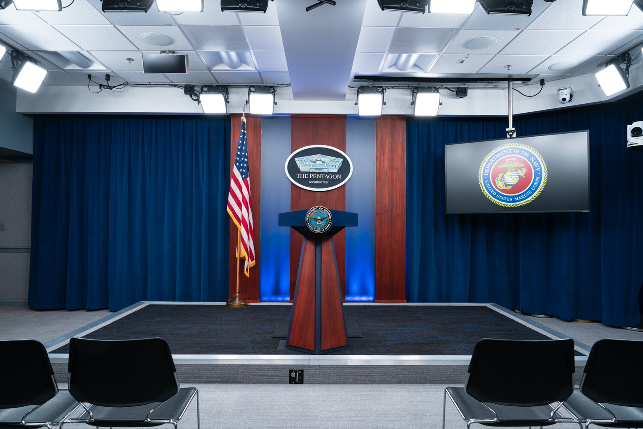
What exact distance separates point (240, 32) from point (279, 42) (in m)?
0.42

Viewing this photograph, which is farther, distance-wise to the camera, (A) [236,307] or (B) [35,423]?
(A) [236,307]

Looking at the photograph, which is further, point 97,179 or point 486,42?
point 97,179

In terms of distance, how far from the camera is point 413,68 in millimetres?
4512

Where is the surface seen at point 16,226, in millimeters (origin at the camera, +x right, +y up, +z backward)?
(-4679, -177, -5445)

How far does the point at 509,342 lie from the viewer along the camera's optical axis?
1.61m

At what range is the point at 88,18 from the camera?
334 cm

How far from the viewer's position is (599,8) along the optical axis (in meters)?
2.90

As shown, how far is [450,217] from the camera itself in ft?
17.4

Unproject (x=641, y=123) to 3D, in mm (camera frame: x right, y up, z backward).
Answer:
(3448, 985, -3836)

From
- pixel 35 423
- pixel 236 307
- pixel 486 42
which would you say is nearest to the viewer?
pixel 35 423

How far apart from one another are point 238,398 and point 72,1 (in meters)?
3.56

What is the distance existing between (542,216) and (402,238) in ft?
6.48

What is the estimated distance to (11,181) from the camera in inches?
216

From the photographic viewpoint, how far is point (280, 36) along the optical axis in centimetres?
368

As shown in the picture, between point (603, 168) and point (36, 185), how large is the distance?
7969 millimetres

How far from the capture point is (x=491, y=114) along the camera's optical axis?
16.8ft

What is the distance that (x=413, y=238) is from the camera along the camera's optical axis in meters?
5.27

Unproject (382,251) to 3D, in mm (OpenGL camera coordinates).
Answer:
(892, -545, -5191)

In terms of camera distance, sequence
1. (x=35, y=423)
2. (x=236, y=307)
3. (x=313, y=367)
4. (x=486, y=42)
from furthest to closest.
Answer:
1. (x=236, y=307)
2. (x=486, y=42)
3. (x=313, y=367)
4. (x=35, y=423)

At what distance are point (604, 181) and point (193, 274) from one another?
576 centimetres

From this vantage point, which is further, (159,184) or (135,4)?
(159,184)

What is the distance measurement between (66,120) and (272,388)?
5165mm
